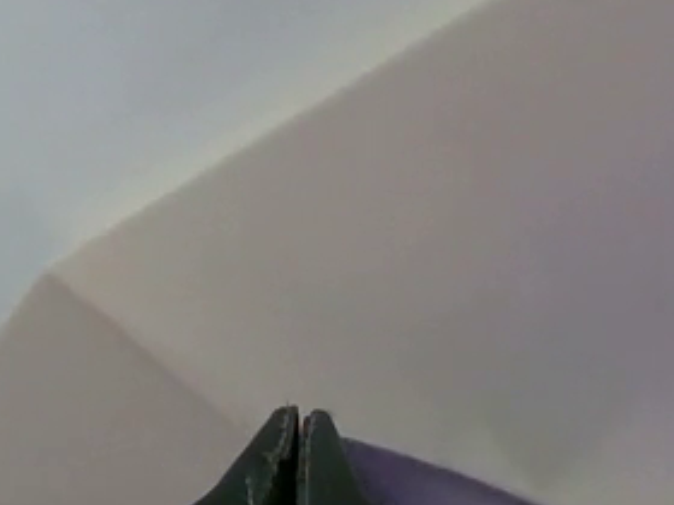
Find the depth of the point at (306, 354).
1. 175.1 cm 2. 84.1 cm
2. 84.1 cm
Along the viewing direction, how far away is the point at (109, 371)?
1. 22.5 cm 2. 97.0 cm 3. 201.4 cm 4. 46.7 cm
2. 97.0 cm
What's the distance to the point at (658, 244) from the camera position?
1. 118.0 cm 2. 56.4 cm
2. 56.4 cm
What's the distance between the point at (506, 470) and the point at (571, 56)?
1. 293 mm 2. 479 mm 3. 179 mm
2. 479 mm
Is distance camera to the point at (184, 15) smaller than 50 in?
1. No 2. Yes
2. Yes
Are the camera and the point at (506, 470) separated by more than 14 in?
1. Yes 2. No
1. Yes
